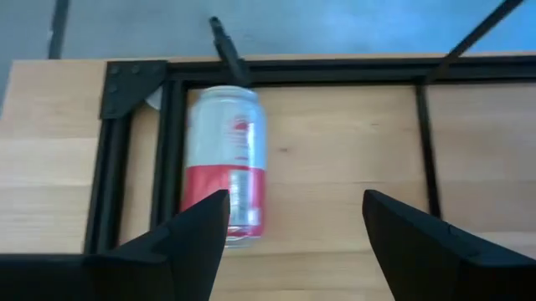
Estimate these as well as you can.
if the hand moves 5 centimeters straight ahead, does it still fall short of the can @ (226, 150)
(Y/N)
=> Y
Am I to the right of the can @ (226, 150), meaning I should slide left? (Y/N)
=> Y
